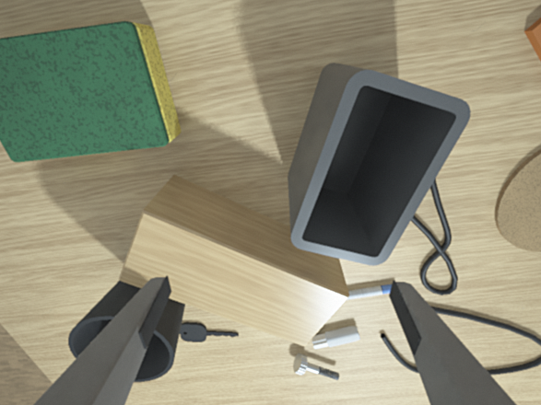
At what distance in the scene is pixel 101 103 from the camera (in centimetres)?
16.5

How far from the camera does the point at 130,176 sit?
0.220m

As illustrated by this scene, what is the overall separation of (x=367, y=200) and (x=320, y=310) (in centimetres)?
8.6

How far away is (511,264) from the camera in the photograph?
0.250m

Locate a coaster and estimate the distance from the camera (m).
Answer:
(539, 201), 0.215 m

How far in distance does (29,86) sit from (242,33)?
12.6cm

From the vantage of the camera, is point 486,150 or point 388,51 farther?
point 486,150

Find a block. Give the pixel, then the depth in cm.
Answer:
(233, 263), 18.5 cm

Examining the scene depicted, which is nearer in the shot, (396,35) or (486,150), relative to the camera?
(396,35)

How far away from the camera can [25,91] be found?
0.536 feet

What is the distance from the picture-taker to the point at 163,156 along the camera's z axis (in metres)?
0.212

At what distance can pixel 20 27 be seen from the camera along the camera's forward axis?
0.175 m

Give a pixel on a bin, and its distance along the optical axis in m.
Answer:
(367, 161), 0.196 m

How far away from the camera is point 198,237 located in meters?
0.176

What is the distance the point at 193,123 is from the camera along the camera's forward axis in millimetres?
199

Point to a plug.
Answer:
[336, 337]

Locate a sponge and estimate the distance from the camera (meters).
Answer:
(78, 92), 0.163 meters

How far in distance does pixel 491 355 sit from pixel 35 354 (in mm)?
511

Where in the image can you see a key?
(200, 332)

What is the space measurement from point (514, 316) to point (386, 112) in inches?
10.28

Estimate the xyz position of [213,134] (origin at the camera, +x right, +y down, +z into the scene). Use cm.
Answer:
(-4.1, -4.9, 20.3)

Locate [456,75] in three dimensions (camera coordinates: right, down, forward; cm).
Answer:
(12.0, -8.3, 17.8)
